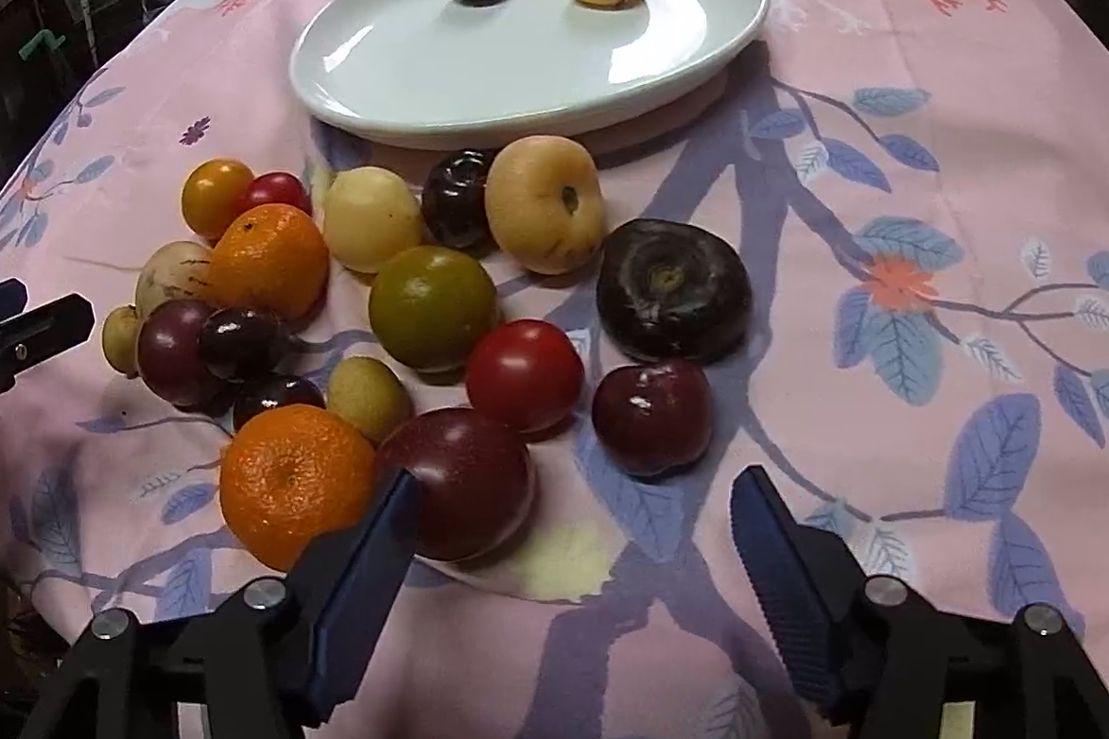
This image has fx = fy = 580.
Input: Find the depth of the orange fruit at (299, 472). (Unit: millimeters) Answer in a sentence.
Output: From where the picture was taken, the orange fruit at (299, 472) is about 127 millimeters away.
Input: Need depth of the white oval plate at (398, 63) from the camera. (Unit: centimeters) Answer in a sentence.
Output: The z-distance from the camera to the white oval plate at (398, 63) is 28.8 centimeters.
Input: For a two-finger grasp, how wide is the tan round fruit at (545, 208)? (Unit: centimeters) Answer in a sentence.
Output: The span of the tan round fruit at (545, 208) from edge to edge is 3.9 centimeters.
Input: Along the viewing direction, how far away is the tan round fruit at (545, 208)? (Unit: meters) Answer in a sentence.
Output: The tan round fruit at (545, 208) appears at a camera distance of 0.176 meters.
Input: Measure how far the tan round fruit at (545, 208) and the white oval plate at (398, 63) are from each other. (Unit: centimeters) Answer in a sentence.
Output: A straight line from the tan round fruit at (545, 208) to the white oval plate at (398, 63) would be 18.1 centimeters long.
